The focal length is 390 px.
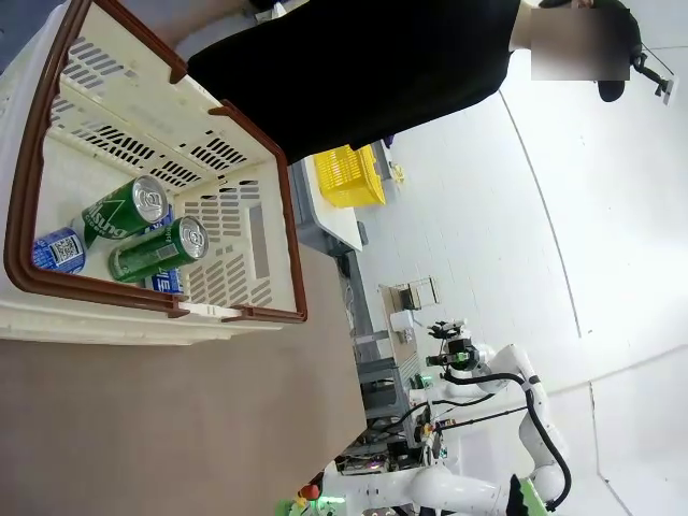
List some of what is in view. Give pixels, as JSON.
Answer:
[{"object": "basket", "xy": [248, 230]}, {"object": "blue can", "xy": [59, 251]}]

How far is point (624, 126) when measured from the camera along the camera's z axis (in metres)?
3.088

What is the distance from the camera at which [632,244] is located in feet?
9.749

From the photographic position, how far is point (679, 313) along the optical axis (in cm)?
266.2

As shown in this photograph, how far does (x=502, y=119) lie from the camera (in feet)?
11.710
